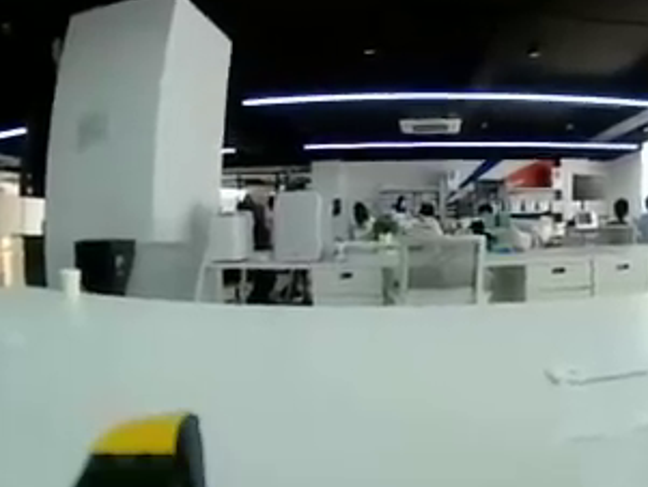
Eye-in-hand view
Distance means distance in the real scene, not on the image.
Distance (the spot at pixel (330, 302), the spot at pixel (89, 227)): 1780 mm
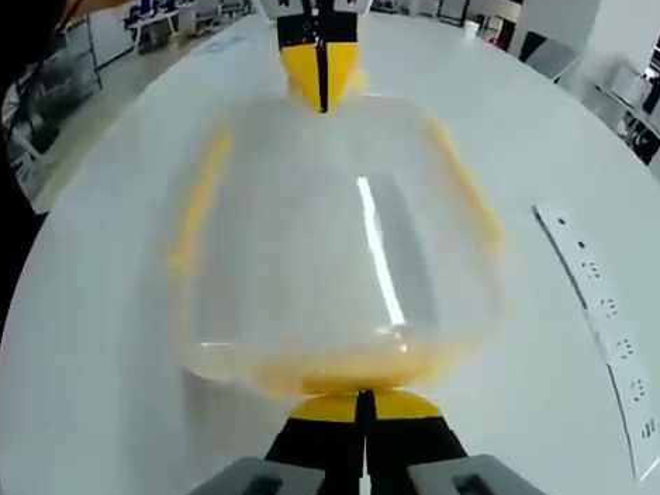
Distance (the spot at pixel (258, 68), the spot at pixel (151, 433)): 576 mm
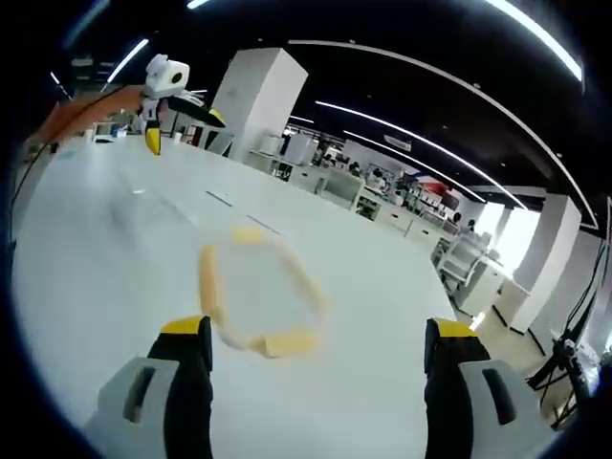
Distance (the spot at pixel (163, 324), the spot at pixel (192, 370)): 144 mm
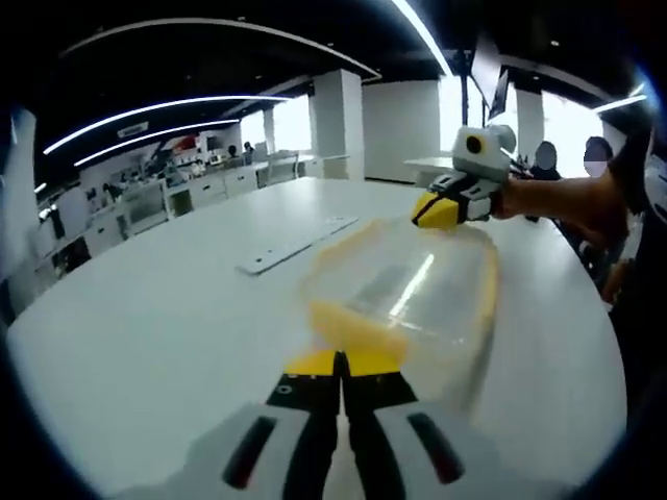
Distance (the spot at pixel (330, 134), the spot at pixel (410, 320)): 4676 mm
